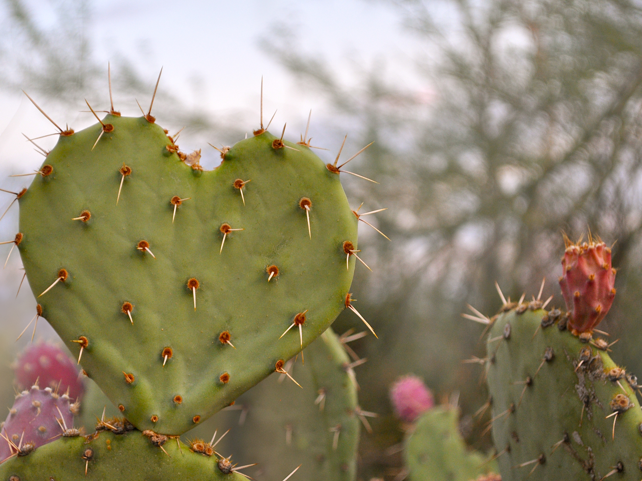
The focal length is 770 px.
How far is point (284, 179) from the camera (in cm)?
37.2
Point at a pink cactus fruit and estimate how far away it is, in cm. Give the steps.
Pixel: (587, 284)
Endpoints: (585, 337), (590, 235)
Apparent size = √((590 - 585)² + (337 - 235)²) = 102 px
Real size ≈ 5.5 cm
Distance from the camera = focal length · real size / apparent size = 770 · 5.5 / 102 = 41.5 cm
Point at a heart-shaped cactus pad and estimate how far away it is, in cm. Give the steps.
Pixel: (183, 262)
Endpoints: (18, 245), (351, 277)
Apparent size = √((351 - 18)² + (277 - 245)²) = 335 px
Real size ≈ 16.0 cm
Distance from the camera = focal length · real size / apparent size = 770 · 16.0 / 335 = 36.8 cm
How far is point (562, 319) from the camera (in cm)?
42.3
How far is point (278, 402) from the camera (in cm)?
53.3
